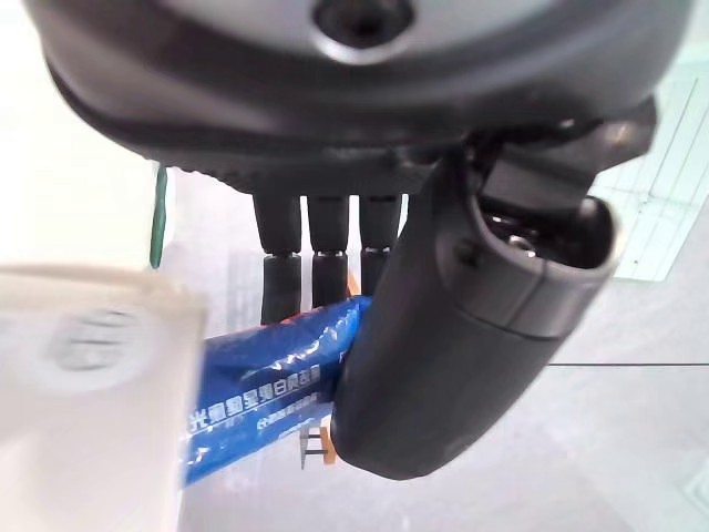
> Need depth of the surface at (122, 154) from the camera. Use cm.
About 30.7 centimeters from the camera.
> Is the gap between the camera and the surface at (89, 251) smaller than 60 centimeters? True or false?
True.
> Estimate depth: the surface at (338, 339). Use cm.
Looks like 9.9 centimeters.
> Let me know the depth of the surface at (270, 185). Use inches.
The camera is 2.9 inches from the surface at (270, 185).
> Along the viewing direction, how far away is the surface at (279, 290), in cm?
Roughly 13.4 centimeters from the viewpoint.
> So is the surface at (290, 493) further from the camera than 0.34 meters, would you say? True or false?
True.
